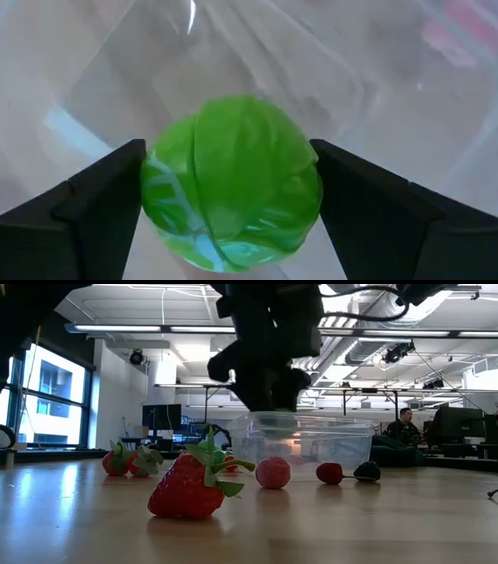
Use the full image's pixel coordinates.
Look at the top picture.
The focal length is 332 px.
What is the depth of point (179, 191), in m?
0.084
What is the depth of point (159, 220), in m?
0.088
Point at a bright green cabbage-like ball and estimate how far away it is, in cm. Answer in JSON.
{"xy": [231, 183], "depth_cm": 8.1}
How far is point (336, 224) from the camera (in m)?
0.089
